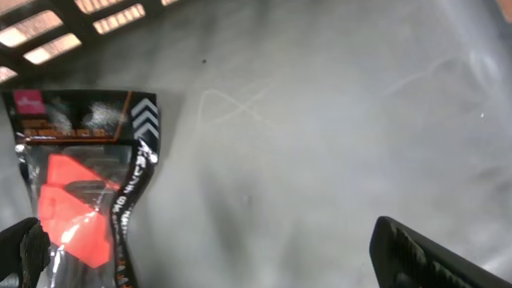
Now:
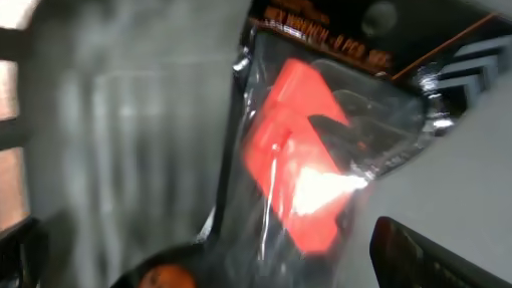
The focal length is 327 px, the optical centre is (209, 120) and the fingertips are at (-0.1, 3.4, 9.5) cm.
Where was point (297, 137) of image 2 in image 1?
[59, 201]
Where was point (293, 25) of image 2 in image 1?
[44, 134]
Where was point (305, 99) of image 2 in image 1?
[63, 175]
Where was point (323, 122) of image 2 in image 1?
[78, 184]
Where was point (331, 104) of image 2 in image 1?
[84, 171]
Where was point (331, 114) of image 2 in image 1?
[85, 177]
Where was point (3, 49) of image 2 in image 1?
out of view
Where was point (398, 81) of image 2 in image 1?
[116, 141]
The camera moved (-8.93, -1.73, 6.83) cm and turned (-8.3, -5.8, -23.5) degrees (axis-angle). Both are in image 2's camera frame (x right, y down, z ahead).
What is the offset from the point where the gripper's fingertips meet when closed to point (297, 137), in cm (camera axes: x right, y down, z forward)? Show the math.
In image 1: (59, 201)
Lens distortion: small
Without the rotation = (59, 201) rotated by (8.3, 5.8, 23.5) degrees = (89, 95)
Parallax in x = 89 − 297 = -208 px
Pixels from centre = 89 − 209 = -120 px
Depth = (focal length × move right − pixels from centre × move ahead) ÷ parallax = (327 × (-8.93) − (-120) × 6.83) ÷ (-208) = (-2920.11 − (-819.6)) ÷ (-208) = -2100.51 ÷ (-208) = 10.1 cm
Right of the camera = (x − centre x) × depth ÷ focal length = (297 − 209) × 10.1 ÷ 327 = 2.7 cm
Down from the camera = (y − centre y) × depth ÷ focal length = (137 − 120) × 10.1 ÷ 327 = 0.5 cm
From the fingertips = (right, down, depth) − fingertips = (2.7, 0.5, 10.1) − (-0.1, 3.4, 9.5) = (2.8, -2.9, 0.6) cm
Between the fingers? no
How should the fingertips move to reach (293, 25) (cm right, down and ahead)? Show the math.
In image 1: (44, 134)
Lens distortion: small
Without the rotation = (44, 134) rotated by (8.3, 5.8, 23.5) degrees = (98, 29)
Parallax in x = 98 − 293 = -195 px
Pixels from centre = 98 − 209 = -111 px
Depth = (focal length × move right − pixels from centre × move ahead) ÷ parallax = (327 × (-8.93) − (-111) × 6.83) ÷ (-195) = (-2920.11 − (-758.13)) ÷ (-195) = -2161.98 ÷ (-195) = 11.1 cm
Right of the camera = (x − centre x) × depth ÷ focal length = (293 − 209) × 11.1 ÷ 327 = 2.9 cm
Down from the camera = (y − centre y) × depth ÷ focal length = (25 − 120) × 11.1 ÷ 327 = -3.2 cm
From the fingertips = (right, down, depth) − fingertips = (2.9, -3.2, 11.1) − (-0.1, 3.4, 9.5) = (3.0, -6.6, 1.6) cm
Between the fingers? no
